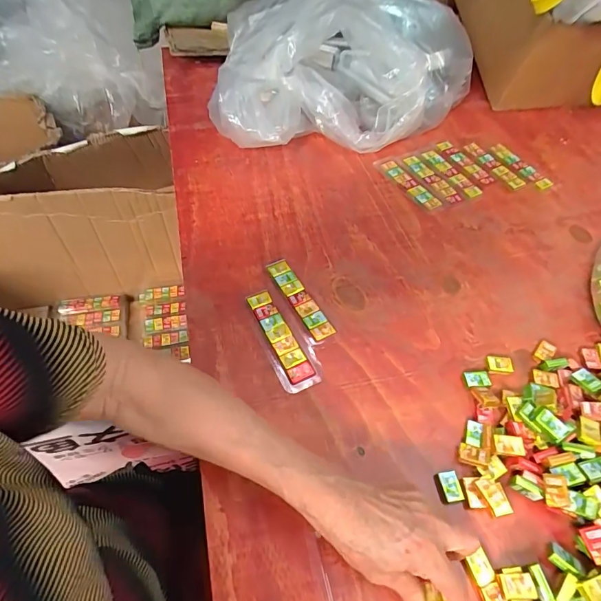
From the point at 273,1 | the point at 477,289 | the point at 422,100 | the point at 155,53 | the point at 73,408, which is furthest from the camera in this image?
the point at 155,53

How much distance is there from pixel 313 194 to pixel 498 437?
398 millimetres

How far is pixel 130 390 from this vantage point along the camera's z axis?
0.30m

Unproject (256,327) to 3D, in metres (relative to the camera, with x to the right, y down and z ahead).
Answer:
(-0.050, 0.031, 0.450)

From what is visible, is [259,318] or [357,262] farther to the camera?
[357,262]

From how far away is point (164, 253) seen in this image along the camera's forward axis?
80.7cm

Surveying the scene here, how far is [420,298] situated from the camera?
488 mm

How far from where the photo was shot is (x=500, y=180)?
24.45 inches

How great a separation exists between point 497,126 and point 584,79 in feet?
0.57

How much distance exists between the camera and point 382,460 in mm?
372

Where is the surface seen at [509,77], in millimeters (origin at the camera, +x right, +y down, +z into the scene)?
(378, -403, 716)

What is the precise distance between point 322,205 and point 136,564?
474mm

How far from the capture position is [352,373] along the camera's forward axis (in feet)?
1.38

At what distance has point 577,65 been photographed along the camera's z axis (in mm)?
677

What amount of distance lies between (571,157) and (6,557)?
0.87 metres

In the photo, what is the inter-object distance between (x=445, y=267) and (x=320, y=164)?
262 millimetres

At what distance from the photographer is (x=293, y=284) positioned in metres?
0.48

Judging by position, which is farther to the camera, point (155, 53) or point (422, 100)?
point (155, 53)

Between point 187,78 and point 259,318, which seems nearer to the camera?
point 259,318

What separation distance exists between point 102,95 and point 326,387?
4.611ft

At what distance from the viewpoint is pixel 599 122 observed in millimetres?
744

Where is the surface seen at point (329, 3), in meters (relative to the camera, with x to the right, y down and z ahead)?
(0.046, -0.480, 0.640)

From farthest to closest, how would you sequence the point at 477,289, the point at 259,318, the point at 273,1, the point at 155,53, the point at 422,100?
the point at 155,53
the point at 273,1
the point at 422,100
the point at 477,289
the point at 259,318
